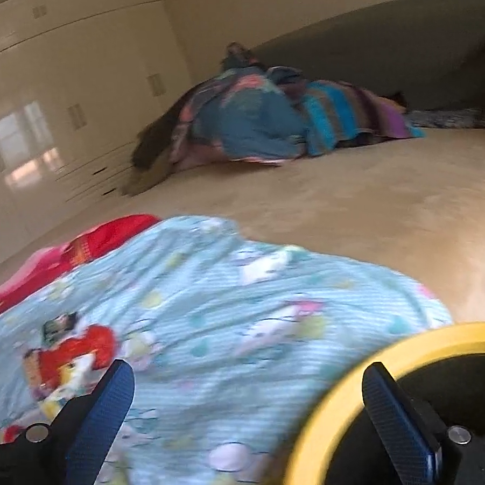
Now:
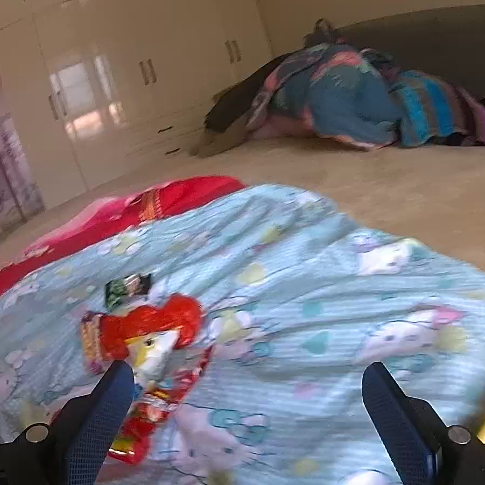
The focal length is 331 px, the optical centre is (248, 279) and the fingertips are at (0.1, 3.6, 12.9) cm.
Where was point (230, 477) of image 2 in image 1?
[126, 455]
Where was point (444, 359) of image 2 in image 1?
[300, 345]
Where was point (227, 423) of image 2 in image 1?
[129, 418]
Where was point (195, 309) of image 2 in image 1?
[108, 335]
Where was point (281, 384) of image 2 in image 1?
[167, 383]
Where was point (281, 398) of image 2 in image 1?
[168, 394]
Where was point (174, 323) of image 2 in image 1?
[92, 348]
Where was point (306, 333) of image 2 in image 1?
[193, 341]
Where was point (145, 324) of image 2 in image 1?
[72, 352]
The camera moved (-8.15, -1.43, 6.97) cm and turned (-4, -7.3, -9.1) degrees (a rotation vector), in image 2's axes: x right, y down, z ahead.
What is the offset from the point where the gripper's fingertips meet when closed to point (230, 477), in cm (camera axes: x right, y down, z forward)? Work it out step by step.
Same point in image 1: (126, 455)
Lens distortion: too large to triangulate
Depth by eye ≈ 19.2 cm
Right of the camera ≈ -1.2 cm
Down from the camera ≈ 13.2 cm
Offset = (right, down, depth) - fingertips = (-1.2, 13.2, 19.2) - (0.1, 3.6, 12.9) = (-1.3, 9.6, 6.3) cm
Between the fingers? no
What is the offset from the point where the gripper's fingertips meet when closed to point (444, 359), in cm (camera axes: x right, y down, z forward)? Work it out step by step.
Same point in image 1: (300, 345)
Lens distortion: too large to triangulate
Depth by eye ≈ 23.2 cm
Right of the camera ≈ 16.1 cm
Down from the camera ≈ 6.6 cm
Offset = (right, down, depth) - fingertips = (16.1, 6.6, 23.2) - (0.1, 3.6, 12.9) = (16.0, 3.0, 10.3) cm
Between the fingers? no
